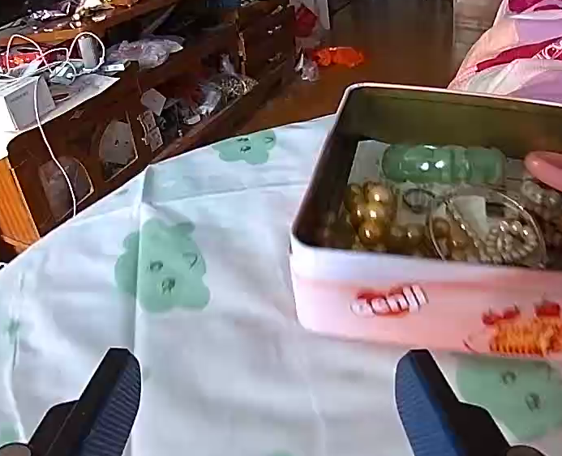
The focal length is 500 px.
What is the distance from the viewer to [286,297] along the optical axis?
0.733 ft

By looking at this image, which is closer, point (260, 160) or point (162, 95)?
point (260, 160)

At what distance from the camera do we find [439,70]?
84.86 inches

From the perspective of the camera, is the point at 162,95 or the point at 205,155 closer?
the point at 205,155

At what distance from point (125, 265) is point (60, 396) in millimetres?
80

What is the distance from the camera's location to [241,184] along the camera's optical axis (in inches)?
11.42

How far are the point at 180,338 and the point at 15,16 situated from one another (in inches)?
53.12

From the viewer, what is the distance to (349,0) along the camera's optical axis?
325.8 centimetres

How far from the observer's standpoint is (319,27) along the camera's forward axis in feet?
8.44

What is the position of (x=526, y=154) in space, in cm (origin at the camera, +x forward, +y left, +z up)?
(28.3, -15.4, 4.6)

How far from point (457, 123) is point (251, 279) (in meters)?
0.16

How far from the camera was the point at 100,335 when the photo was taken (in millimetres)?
205

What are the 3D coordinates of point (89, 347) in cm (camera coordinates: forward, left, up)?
(20.0, 8.2, -5.2)

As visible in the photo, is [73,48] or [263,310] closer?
[263,310]

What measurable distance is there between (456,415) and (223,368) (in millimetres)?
123

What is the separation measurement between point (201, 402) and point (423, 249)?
119 mm

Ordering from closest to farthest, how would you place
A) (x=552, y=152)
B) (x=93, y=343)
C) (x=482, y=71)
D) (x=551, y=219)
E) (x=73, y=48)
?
(x=93, y=343)
(x=551, y=219)
(x=552, y=152)
(x=482, y=71)
(x=73, y=48)

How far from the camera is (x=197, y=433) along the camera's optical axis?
17.0 centimetres

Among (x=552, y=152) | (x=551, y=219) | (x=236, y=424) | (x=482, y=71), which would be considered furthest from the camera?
(x=482, y=71)

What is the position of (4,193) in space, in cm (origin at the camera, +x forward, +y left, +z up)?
(102.4, 63.5, 8.1)

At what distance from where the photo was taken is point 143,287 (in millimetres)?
229

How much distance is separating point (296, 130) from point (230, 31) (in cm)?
139.4

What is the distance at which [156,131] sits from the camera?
1.41 meters
